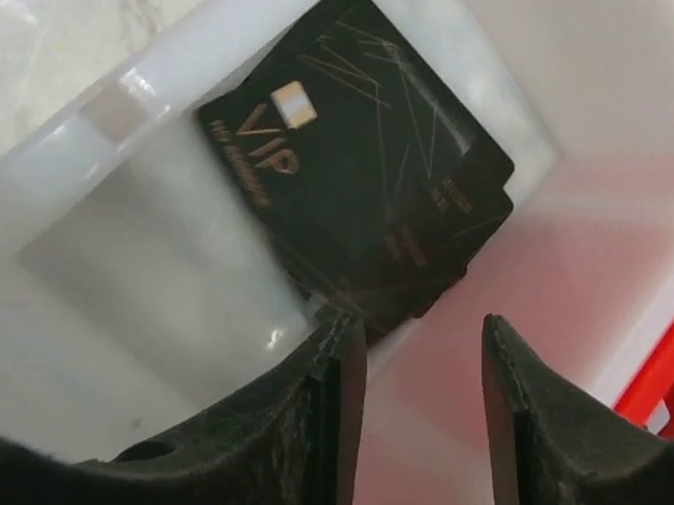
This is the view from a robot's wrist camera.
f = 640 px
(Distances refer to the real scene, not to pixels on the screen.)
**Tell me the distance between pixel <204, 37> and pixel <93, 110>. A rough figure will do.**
~2 cm

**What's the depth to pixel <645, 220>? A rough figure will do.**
~16 cm

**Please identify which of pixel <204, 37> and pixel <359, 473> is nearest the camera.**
Pixel <204, 37>

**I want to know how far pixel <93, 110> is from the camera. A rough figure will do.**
~9 cm

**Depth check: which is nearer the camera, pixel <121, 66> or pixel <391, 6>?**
Pixel <121, 66>

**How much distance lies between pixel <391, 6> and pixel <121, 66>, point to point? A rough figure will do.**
~12 cm

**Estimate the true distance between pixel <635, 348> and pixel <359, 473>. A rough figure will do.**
~8 cm

